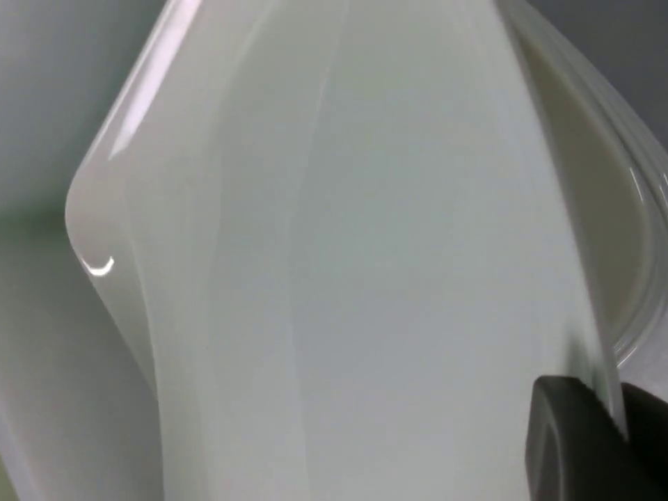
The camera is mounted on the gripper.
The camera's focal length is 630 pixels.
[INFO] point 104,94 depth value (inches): 13.5
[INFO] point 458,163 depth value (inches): 7.7
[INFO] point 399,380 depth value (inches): 8.5
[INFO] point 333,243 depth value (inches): 9.5
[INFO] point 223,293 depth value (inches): 11.0
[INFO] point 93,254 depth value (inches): 13.2
